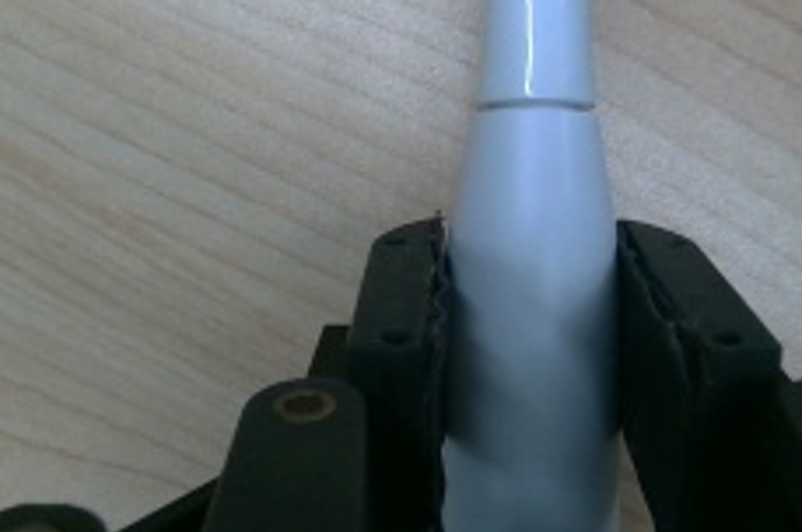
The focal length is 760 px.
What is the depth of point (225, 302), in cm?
11.9
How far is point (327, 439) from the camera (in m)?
0.066
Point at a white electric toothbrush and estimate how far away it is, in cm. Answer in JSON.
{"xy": [527, 250], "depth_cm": 8.7}
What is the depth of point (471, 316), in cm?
8.9
